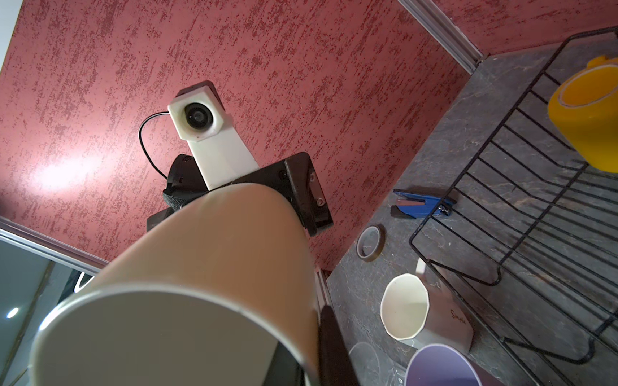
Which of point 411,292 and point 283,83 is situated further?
point 283,83

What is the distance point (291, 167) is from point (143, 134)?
605 millimetres

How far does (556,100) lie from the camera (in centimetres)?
28.2

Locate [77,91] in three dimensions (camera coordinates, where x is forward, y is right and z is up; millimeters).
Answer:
(563, -554, 229)

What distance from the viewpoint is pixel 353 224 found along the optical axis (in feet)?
2.595

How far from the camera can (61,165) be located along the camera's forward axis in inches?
24.11

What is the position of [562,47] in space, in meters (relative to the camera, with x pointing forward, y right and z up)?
(0.309, 0.325, 0.176)

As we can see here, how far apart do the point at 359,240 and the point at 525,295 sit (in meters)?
0.386

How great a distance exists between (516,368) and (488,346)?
0.035 meters

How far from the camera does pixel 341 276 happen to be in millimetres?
704

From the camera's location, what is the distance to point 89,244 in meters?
0.692

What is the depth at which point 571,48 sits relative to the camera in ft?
1.394

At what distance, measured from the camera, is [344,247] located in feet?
2.675

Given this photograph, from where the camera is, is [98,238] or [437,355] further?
[98,238]

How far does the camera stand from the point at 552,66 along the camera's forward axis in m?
0.442

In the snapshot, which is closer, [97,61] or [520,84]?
[520,84]

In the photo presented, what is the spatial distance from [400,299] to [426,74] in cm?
57.2

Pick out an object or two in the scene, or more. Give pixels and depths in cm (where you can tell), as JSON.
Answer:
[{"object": "yellow mug", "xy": [609, 114]}, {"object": "tape roll", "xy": [371, 243], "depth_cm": 65.1}, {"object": "blue stapler", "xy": [421, 203], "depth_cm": 52.6}]
